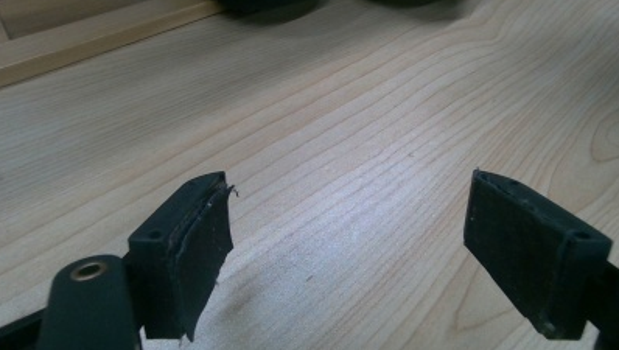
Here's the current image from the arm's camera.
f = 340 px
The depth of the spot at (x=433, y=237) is 15 centimeters.
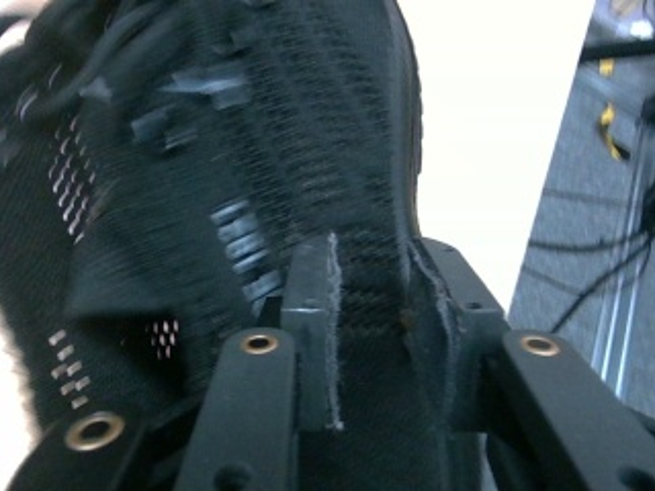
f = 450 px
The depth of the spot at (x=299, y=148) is 14 centimeters.
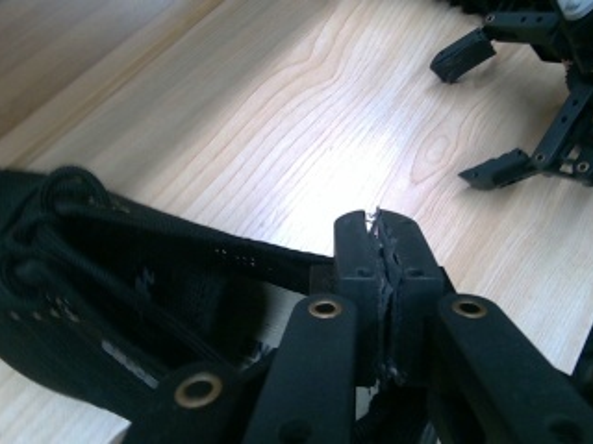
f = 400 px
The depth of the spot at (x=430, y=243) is 24 centimeters.
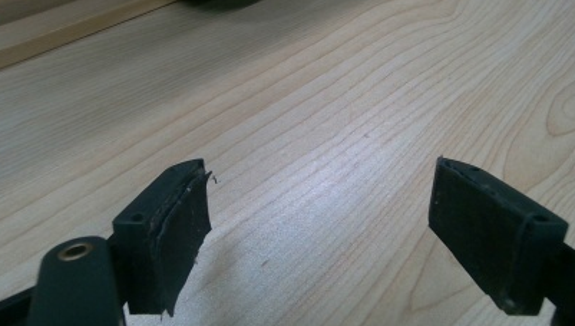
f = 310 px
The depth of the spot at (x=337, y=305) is 12 centimeters.
